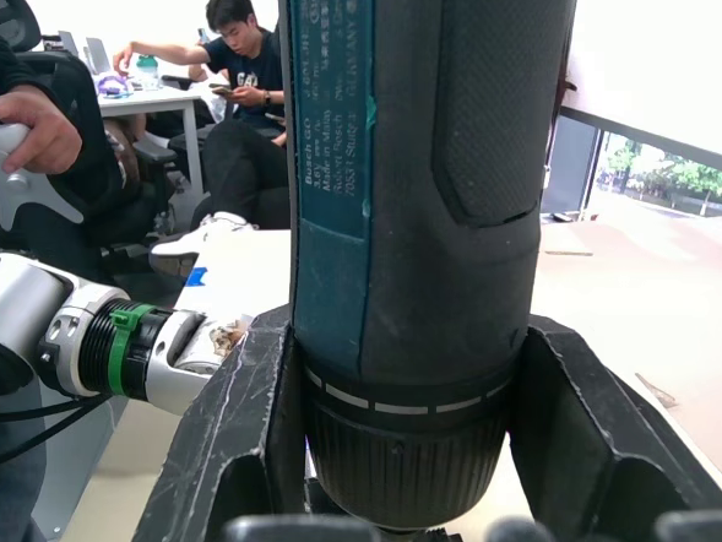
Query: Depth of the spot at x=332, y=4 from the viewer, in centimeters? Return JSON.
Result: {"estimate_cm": 5.7}
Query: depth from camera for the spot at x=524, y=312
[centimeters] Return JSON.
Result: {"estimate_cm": 7.2}
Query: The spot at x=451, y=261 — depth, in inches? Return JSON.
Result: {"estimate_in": 2.4}
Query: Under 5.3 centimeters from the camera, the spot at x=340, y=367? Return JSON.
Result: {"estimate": false}
